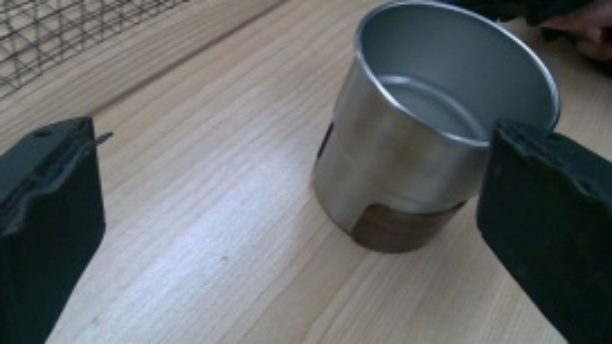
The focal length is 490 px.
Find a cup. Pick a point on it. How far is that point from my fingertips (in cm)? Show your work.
Where the fingertips would meet: pixel (304, 161), depth ≈ 11.2 cm
Cup: pixel (444, 75), depth ≈ 22.9 cm
Ahead = object depth - fingertip depth = 22.9 - 11.2 = 11.7 cm
Right of the fingertips ≈ 7.6 cm
Down from the fingertips ≈ -3.9 cm
Distance = sqrt(ahead^2 + right^2 + down^2) = sqrt(11.7^2 + 7.6^2 + (-3.9)^2) = 14.5 cm
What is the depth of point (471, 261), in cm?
22.8
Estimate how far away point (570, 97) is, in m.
0.321
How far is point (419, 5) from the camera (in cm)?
20.9
